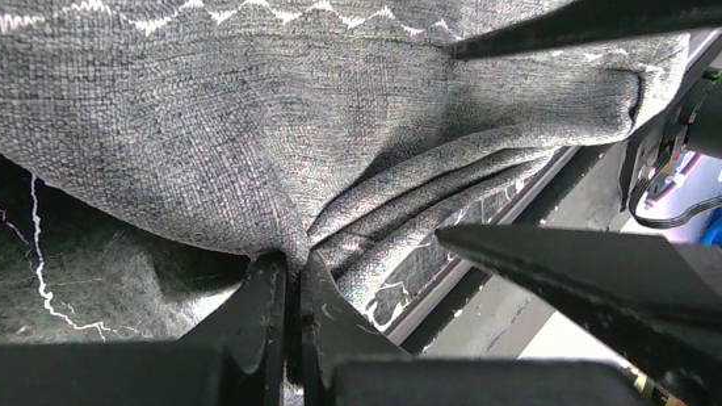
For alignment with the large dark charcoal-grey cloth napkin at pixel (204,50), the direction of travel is left.
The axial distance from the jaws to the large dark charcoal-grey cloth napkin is 15 millimeters.
